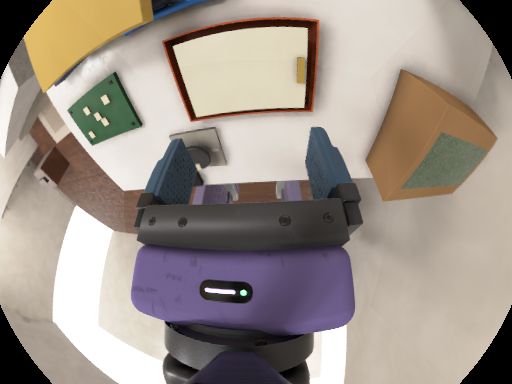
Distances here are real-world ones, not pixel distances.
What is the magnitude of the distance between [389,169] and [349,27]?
0.934ft

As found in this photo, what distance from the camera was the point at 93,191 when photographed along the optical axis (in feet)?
6.192

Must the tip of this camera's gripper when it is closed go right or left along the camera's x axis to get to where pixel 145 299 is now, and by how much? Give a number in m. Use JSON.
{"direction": "left", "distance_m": 0.037}

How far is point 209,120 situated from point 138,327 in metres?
4.536

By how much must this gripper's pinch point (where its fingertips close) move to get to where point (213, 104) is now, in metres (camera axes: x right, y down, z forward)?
(-0.061, -0.106, 0.112)

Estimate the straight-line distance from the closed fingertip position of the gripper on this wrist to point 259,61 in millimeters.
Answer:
154

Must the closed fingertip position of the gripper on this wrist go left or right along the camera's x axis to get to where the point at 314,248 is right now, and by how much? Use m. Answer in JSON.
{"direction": "right", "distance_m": 0.029}

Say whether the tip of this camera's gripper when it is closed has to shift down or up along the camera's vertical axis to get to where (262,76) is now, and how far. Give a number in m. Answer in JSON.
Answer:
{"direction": "up", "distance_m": 0.131}

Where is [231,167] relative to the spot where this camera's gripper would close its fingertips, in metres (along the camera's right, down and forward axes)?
(-0.055, -0.029, 0.297)

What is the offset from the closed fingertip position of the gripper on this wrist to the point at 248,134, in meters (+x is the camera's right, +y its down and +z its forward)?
(-0.008, -0.086, 0.210)

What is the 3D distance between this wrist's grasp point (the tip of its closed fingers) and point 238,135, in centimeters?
23.0

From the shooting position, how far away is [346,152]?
14.43 inches

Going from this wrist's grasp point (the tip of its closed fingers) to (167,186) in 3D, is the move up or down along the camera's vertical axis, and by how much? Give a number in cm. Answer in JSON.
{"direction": "down", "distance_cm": 3.0}

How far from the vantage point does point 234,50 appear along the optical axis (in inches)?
6.56

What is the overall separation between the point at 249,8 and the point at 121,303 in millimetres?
5055

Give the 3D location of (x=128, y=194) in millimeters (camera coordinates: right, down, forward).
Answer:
(-1830, 36, 1940)

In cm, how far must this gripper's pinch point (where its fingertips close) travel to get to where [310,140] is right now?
4.9

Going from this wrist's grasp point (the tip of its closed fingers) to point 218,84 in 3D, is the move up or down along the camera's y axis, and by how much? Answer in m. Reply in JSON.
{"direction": "up", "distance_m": 0.125}

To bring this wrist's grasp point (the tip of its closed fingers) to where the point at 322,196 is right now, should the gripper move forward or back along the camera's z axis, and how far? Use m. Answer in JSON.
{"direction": "back", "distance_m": 0.034}

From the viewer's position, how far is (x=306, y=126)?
0.315 metres
